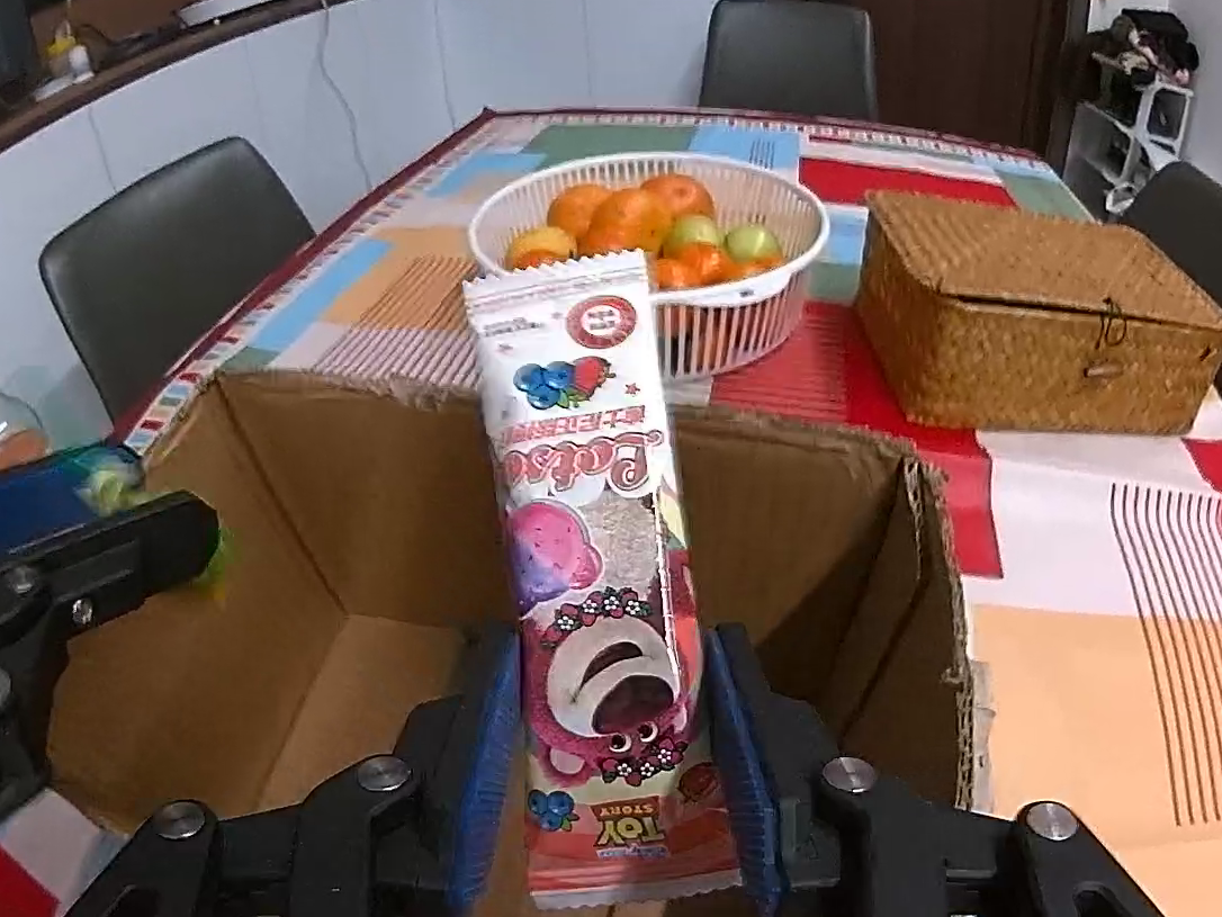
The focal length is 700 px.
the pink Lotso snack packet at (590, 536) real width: 0.029 m.
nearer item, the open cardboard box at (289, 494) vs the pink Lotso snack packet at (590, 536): The pink Lotso snack packet.
